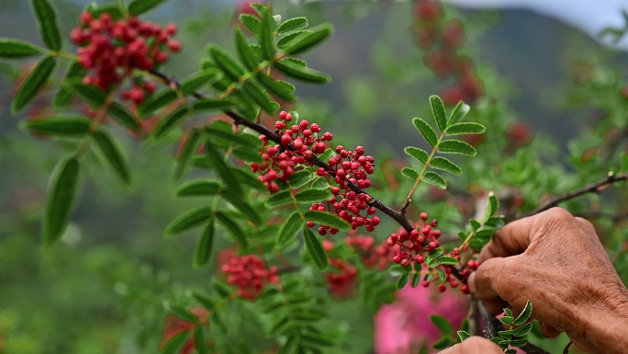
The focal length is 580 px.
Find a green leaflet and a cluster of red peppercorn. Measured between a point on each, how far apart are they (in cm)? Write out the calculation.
Green leaflet: at (60, 199), depth ≈ 27.1 cm
Cluster of red peppercorn: at (121, 50), depth ≈ 27.5 cm
Gap in the image plane ≈ 7.5 cm
Depth gap = 27.5 − 27.1 = 0.4 cm
Total distance = √(gap in the image plane² + depth gap²) = √(7.5² + 0.4²) = 7.5 cm
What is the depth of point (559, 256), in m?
0.344
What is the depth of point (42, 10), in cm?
28.9
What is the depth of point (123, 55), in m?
0.275
